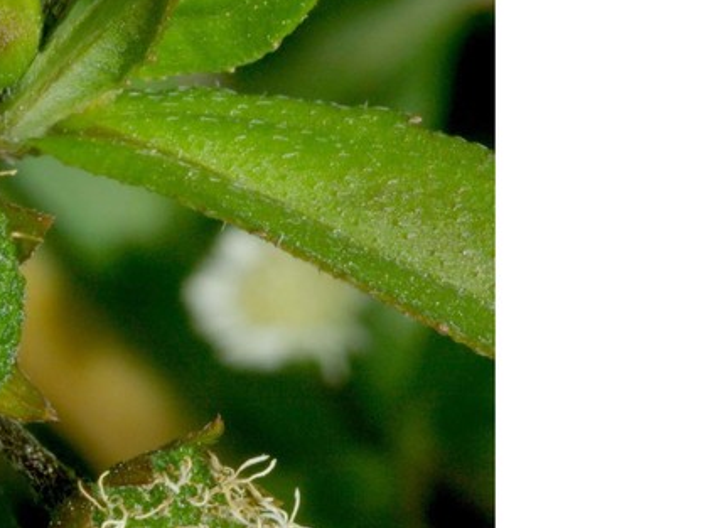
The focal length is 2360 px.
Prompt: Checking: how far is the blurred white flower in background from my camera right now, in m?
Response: 0.117 m

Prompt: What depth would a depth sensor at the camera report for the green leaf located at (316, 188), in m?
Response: 0.070 m

